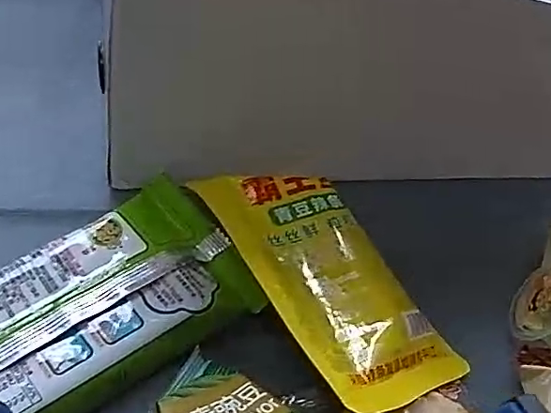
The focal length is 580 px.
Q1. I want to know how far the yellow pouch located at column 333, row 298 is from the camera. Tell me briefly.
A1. Estimated at 22.0 cm.

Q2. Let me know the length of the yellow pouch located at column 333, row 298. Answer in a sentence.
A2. I'd put the yellow pouch located at column 333, row 298 at 11.4 cm.

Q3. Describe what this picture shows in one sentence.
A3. Several colourful snack-style packets with Chinese writing, including a green one and a yellow one, lie on a grey surface in front of a plain greyish panel.

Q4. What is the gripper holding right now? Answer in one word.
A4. Nothing

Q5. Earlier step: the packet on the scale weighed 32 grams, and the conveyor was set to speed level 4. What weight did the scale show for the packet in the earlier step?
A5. The scale showed 32 grams.

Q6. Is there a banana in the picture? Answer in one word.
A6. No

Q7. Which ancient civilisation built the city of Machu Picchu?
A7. Machu Picchu was built by the Inca civilisation.

